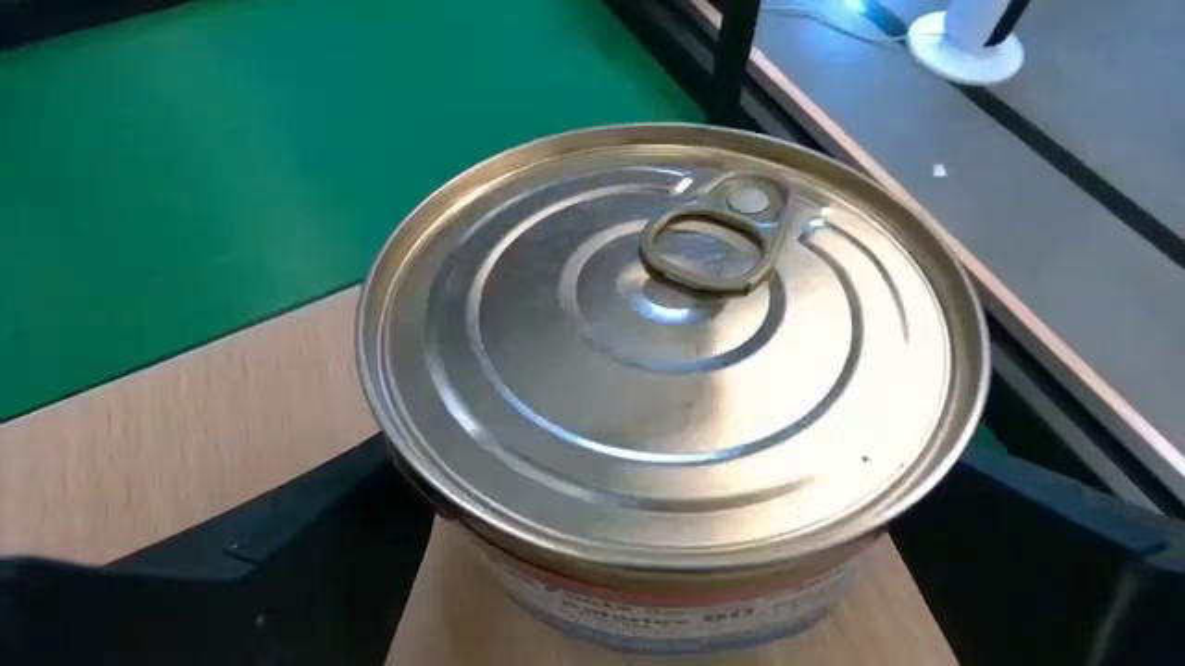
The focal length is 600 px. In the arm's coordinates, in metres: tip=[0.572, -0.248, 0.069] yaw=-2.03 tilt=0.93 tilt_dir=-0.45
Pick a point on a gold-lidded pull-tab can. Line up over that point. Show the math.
Gold-lidded pull-tab can: at (676, 352)
Going straight down, the gripper lands at: (655, 437)
Offset right in the image ≈ 0.001 m
Offset up in the image ≈ 0.000 m
Image right, in the arm's axes = (cos(yaw), sin(yaw)) = (cos(-2.03), sin(-2.03)) = (-0.443, -0.896)
Image up, in the arm's axes = (-sin(yaw), cos(yaw)) = (0.896, -0.443)
Move = offset right × image right + offset up × image up = 0.001 × (-0.443, -0.896) + 0.000 × (0.896, -0.443) = (0.000, -0.001) m
Target = tip + move = (0.572, -0.248) + (0.000, -0.001) = (0.572, -0.249) m
Length of the move = √(0.000² + (-0.001)²) = 0.001 m
Already lined up (within 0.02 m)? 0.001 < 0.02, so yes
